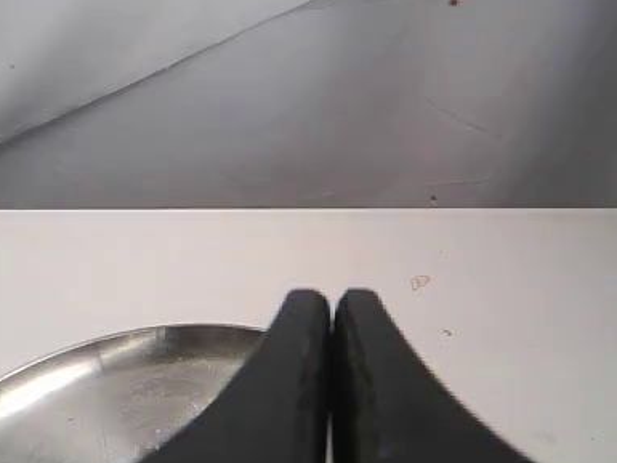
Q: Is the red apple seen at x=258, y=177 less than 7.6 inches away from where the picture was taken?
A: I can't answer that: there isn't a red apple in the photo.
Q: Give the pixel coordinates of the plate.
A: x=20, y=398
